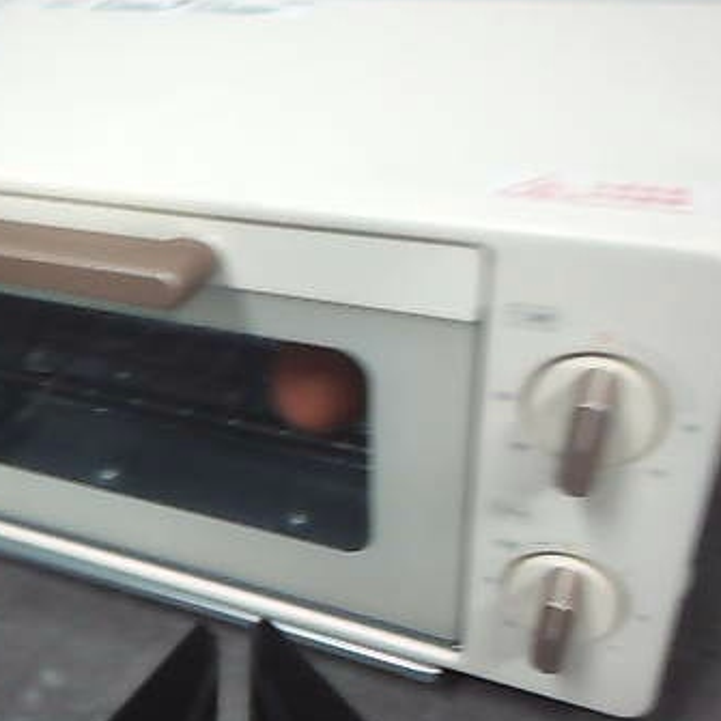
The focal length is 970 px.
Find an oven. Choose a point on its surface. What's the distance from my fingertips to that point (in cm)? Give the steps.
Where the fingertips would meet: pixel (235, 651), depth ~ 12.3 cm
Oven: pixel (384, 121), depth ~ 31.8 cm
Ahead = object depth - fingertip depth = 31.8 - 12.3 = 19.5 cm
Right of the fingertips ~ 5.0 cm
Down from the fingertips ~ -12.7 cm
Distance = sqrt(ahead**2 + right**2 + down**2) = sqrt(19.5**2 + 5.0**2 + (-12.7)**2) = 23.8 cm
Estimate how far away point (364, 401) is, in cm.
32.6
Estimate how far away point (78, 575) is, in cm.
44.2
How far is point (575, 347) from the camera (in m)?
0.261
